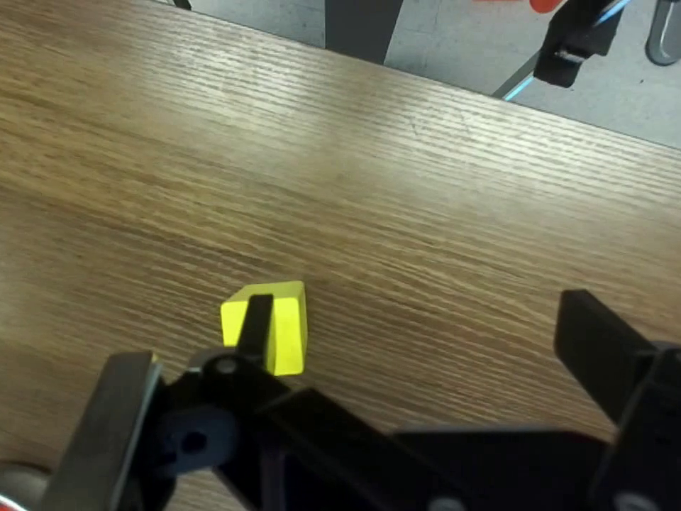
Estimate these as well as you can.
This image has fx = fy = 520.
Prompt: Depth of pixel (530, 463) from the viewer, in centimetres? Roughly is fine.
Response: Roughly 9 cm.

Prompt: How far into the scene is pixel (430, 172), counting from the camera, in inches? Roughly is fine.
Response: Roughly 10 in.

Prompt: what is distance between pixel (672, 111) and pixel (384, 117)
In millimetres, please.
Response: Roughly 911 mm.

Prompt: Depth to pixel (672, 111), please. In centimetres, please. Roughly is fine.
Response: Roughly 94 cm.

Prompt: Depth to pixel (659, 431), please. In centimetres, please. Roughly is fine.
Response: Roughly 9 cm.

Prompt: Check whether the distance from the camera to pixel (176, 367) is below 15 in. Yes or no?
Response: Yes.

